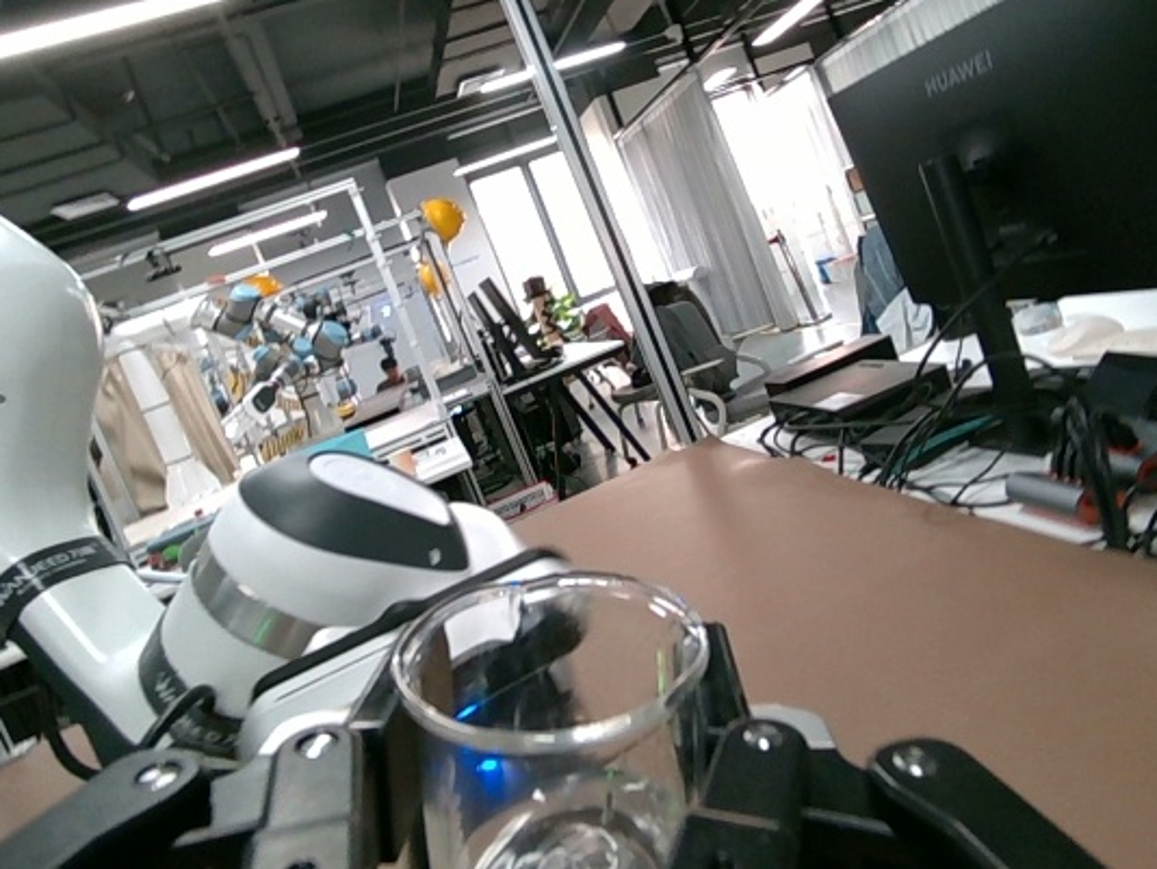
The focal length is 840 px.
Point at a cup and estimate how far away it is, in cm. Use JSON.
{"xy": [551, 688], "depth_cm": 16.3}
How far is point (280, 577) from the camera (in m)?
0.293
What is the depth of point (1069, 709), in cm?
48.7
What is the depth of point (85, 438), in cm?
46.1
